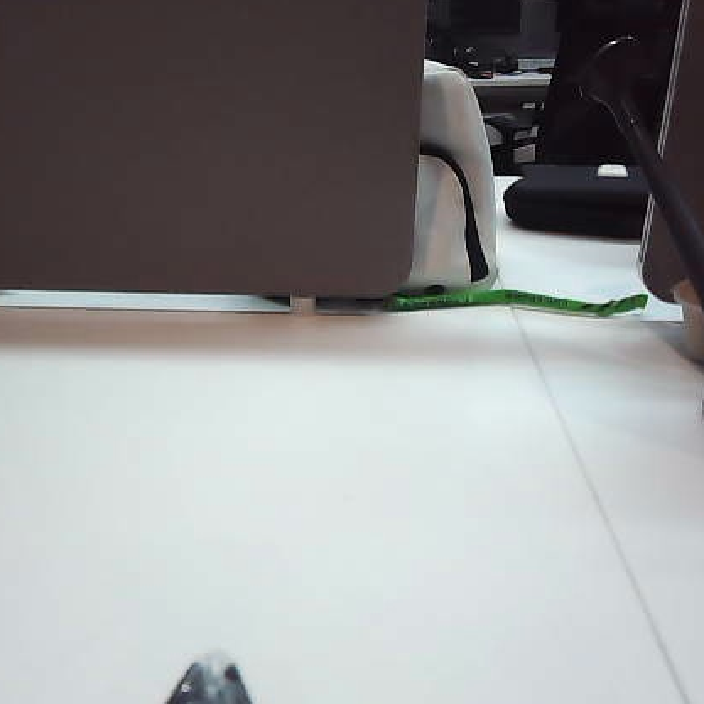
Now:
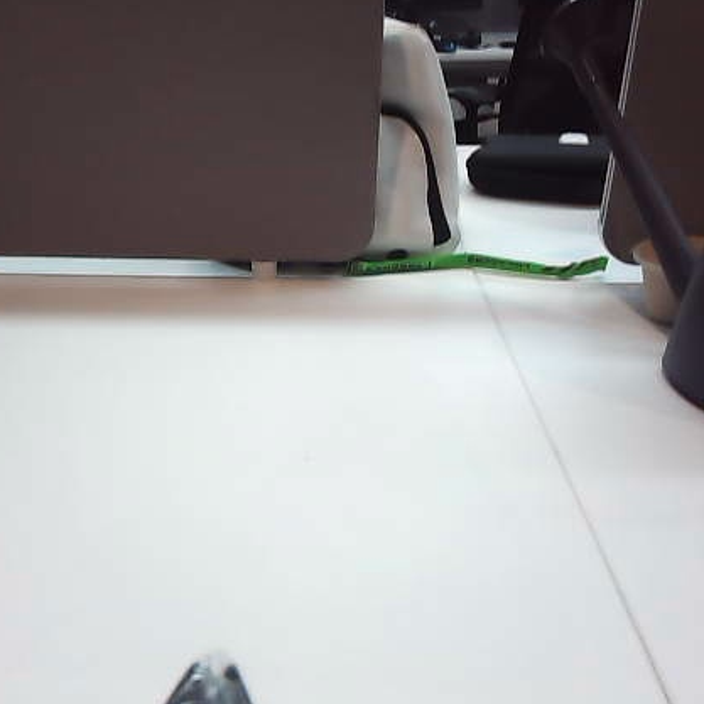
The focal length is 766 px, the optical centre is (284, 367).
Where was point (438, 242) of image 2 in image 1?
[475, 278]
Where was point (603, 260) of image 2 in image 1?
[643, 298]
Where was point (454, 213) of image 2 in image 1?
[492, 249]
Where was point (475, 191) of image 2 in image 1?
[513, 224]
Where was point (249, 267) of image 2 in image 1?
[288, 302]
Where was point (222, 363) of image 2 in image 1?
[261, 400]
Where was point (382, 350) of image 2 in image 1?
[420, 388]
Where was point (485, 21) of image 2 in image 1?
[523, 46]
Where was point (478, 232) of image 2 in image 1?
[517, 267]
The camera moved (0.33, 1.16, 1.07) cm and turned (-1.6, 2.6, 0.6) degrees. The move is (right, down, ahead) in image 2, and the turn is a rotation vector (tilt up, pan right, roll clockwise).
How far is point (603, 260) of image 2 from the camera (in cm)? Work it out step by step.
Match in image 1: (643, 298)
Lens distortion: small
Corrected for the turn = (643, 298) rotated by (1.6, -2.6, -0.6) degrees = (602, 274)
Parallax in y = 274 − 260 = 14 px
Pixels from centre = 274 − 367 = -93 px
Depth = (focal length × move down − pixels from centre × move ahead) / parallax = (766 × 1.16 − (-93) × 1.07) / 14 = (888.56 − (-99.51)) / 14 = 988.07 / 14 = 70.6 cm
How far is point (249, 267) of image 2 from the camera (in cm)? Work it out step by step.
Match in image 1: (288, 302)
Lens distortion: small
Corrected for the turn = (288, 302) rotated by (1.6, -2.6, -0.6) degrees = (252, 280)
Parallax in y = 280 − 267 = 13 px
Pixels from centre = 280 − 367 = -87 px
Depth = (focal length × move down − pixels from centre × move ahead) / parallax = (766 × 1.16 − (-87) × 1.07) / 13 = (888.56 − (-93.09)) / 13 = 981.65 / 13 = 75.5 cm
